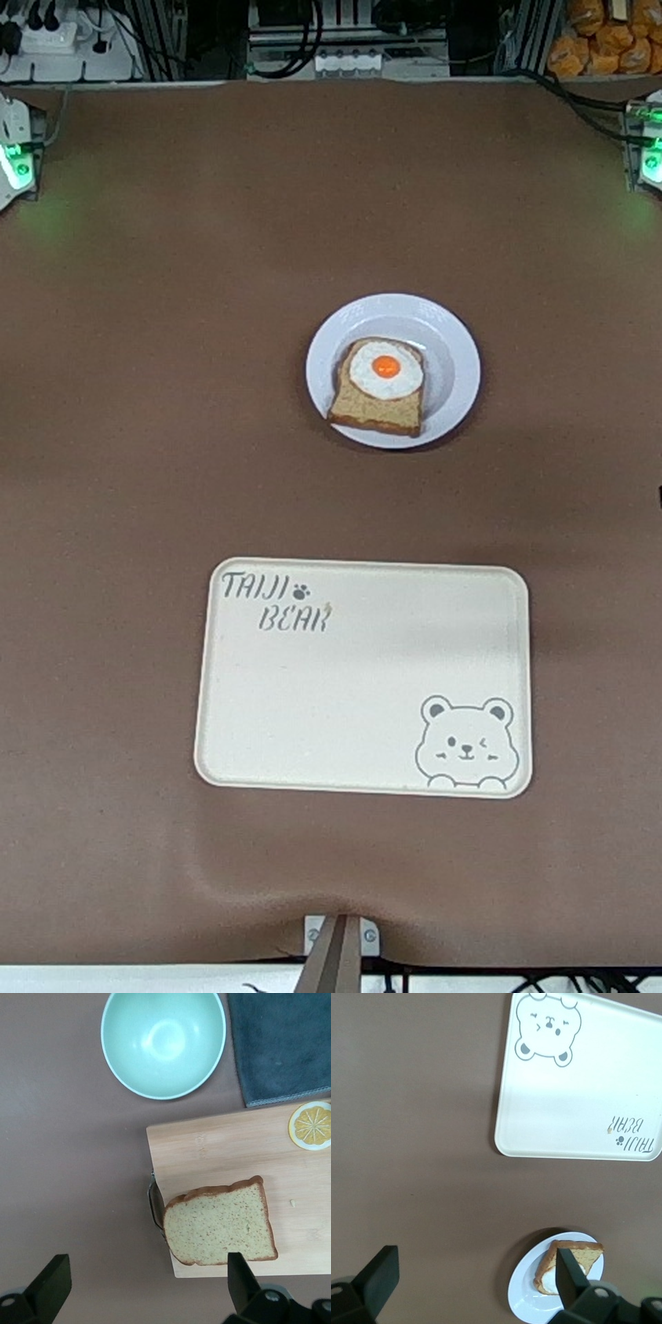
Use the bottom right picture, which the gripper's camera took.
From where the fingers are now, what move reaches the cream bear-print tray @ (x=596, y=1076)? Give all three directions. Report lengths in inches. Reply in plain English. Relative to the jaws and in their own frame, the cream bear-print tray @ (x=596, y=1076) is 7.4 in to the right, 7.3 in up and 12.7 in forward.
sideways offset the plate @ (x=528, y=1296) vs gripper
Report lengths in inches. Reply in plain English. The left-right offset of the plate @ (x=528, y=1296) with respect to the end effector is 3.1 in to the right.
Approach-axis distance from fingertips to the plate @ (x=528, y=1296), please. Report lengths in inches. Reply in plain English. The gripper's remaining advance to be level with the plate @ (x=528, y=1296) is 14.1 in.
